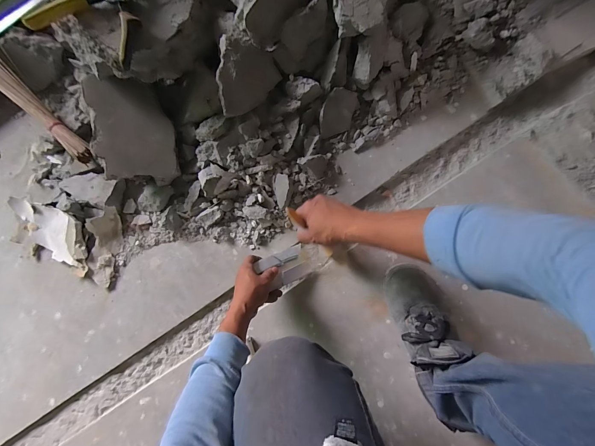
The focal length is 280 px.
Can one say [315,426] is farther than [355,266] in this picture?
No

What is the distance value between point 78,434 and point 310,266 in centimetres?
69.8

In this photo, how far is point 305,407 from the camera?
0.32 meters

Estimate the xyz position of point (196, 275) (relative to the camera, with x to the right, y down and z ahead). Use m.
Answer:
(-0.244, 0.126, 0.669)

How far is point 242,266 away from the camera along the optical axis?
555 mm

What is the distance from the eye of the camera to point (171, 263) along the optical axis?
0.68m

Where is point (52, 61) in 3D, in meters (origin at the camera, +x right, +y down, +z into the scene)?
(-0.638, -0.421, 0.721)

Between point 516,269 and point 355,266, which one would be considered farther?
point 355,266

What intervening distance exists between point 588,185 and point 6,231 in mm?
1349

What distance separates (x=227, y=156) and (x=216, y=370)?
42.4 centimetres

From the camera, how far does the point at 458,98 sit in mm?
613

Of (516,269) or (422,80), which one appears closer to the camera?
(516,269)

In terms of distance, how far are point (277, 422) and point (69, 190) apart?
72.4 centimetres

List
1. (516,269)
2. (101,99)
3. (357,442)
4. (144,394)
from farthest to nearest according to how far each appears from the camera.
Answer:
(144,394)
(101,99)
(357,442)
(516,269)

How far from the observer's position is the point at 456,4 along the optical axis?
570 millimetres

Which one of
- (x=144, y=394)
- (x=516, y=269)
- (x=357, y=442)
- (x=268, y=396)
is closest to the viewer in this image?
(x=516, y=269)

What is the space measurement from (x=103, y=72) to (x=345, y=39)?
1.599 feet

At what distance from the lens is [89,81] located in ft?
1.85

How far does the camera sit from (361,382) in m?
0.59

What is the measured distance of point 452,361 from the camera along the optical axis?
1.426 ft

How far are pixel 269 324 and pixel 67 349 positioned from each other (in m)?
0.51

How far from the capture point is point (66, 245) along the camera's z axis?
68.0 cm

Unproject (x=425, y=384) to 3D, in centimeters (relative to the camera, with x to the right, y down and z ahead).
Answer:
(21.7, 27.3, 46.9)
